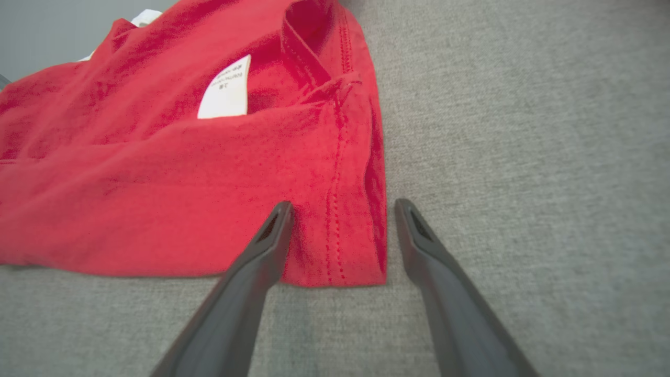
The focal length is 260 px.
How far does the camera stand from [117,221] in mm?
124

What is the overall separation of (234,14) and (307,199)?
0.584 feet

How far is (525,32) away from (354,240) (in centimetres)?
13.0

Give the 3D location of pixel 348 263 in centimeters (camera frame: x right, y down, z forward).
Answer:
(0.5, 2.7, 9.1)

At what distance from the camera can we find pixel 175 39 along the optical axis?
203mm

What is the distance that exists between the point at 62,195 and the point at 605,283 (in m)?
0.234

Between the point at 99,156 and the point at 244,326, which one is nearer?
the point at 244,326

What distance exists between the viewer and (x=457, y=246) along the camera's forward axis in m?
0.087

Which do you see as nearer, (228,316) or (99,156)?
(228,316)

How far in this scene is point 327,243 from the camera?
95 millimetres

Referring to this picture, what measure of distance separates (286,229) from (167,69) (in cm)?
16.2

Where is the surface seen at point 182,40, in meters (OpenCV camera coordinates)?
(-0.120, -0.116, 0.201)

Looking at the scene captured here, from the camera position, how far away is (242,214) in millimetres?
111

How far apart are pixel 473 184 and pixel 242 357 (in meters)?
0.091

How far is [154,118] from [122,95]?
0.200 ft

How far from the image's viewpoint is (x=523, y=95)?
0.104 m

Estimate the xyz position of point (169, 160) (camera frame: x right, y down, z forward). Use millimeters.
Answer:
(-80, -13, 124)

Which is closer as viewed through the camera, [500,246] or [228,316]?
[228,316]

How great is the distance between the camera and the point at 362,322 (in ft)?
0.281

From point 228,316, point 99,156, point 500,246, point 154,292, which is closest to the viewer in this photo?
point 228,316

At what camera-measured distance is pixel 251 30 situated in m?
0.168

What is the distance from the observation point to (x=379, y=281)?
0.089 m

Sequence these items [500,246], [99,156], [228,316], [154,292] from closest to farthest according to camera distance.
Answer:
[228,316], [500,246], [154,292], [99,156]
